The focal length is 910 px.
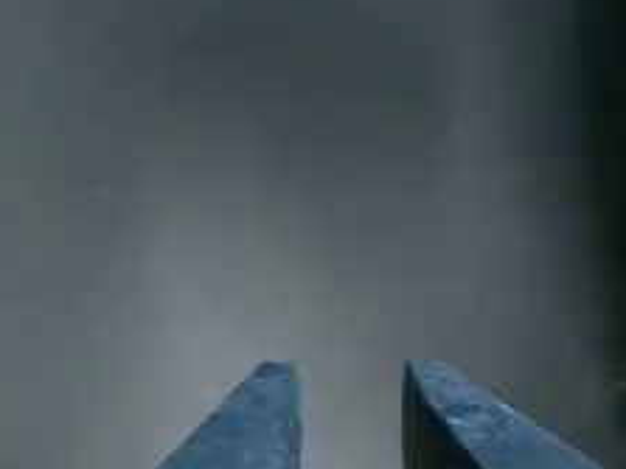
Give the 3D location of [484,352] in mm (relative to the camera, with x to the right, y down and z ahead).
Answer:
(48, 33, 258)

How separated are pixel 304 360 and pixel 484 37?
99 millimetres

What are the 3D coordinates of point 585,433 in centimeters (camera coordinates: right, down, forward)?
(7.8, 5.8, 26.5)

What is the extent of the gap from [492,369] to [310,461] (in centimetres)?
5.8

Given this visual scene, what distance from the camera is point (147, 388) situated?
252 mm

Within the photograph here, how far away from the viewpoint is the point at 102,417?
253 millimetres

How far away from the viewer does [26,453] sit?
0.253 meters

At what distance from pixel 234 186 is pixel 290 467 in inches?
6.51

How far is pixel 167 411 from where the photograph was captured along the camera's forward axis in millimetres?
254

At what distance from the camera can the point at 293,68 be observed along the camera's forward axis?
0.780ft

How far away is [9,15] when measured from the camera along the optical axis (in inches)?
9.04

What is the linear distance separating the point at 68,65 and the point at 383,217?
0.091m

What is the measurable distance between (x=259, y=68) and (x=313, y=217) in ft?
0.136

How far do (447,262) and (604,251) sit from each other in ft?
0.144

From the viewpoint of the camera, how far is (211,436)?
0.083 metres

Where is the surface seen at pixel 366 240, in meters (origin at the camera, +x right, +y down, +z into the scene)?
(0.014, 0.002, 0.249)

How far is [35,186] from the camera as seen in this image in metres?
0.239

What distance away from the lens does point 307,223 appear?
0.809 ft
